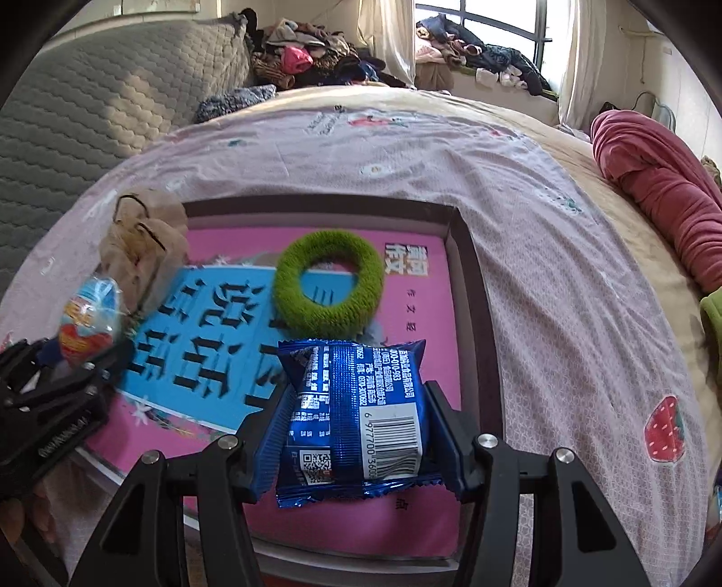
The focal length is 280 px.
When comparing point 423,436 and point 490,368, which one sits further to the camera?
point 490,368

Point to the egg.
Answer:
(89, 319)

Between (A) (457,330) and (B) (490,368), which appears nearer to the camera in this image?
(B) (490,368)

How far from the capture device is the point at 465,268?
16.6 cm

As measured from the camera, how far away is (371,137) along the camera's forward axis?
350 millimetres

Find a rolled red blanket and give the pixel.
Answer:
(653, 181)

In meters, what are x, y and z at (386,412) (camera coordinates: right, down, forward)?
(0.010, 0.035, 0.097)

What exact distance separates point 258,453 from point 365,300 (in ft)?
0.320

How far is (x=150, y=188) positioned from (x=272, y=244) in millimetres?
299

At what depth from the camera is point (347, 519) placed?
9.7 centimetres

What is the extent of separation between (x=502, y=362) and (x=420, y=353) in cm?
6.0

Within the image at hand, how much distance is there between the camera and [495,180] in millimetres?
271

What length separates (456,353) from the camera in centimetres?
14.6

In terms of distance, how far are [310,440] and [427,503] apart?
62 mm

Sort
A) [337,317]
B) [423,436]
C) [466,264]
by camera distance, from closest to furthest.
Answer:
[423,436] < [337,317] < [466,264]

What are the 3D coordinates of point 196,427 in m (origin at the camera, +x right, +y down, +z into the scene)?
(-0.087, 0.060, 0.121)

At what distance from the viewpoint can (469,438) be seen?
0.245 feet

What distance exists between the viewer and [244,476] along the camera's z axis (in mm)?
61

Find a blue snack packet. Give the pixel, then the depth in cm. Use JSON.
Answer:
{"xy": [357, 416], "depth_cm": 9.6}

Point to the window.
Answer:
[499, 31]

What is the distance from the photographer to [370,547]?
8.9 centimetres
